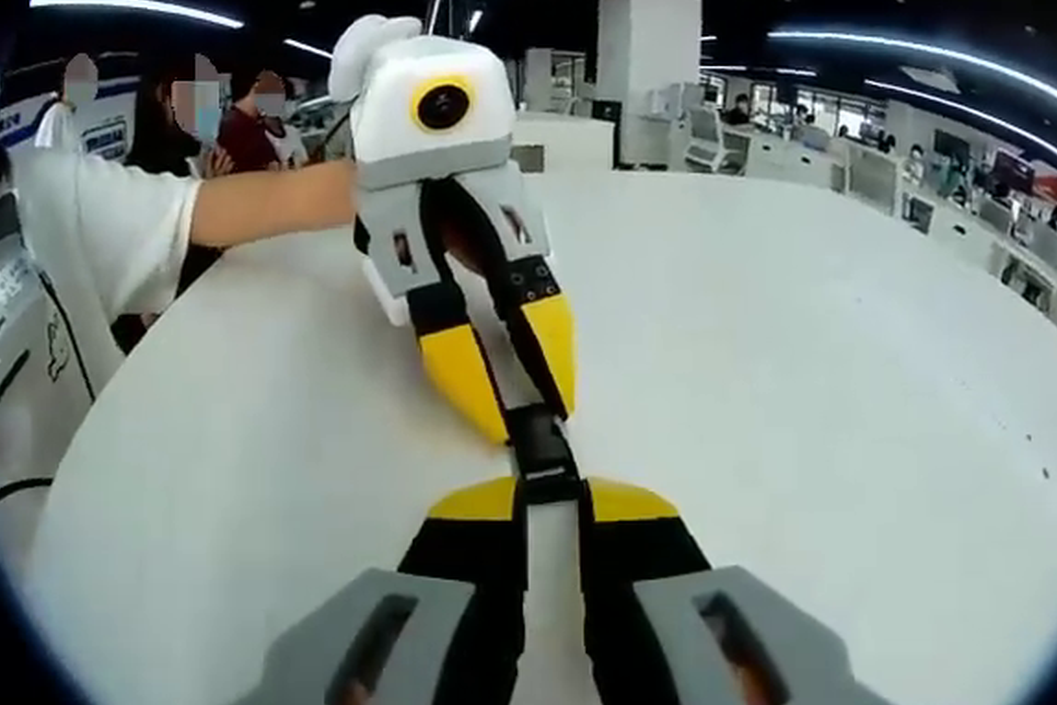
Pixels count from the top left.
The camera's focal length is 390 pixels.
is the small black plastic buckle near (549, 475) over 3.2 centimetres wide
no
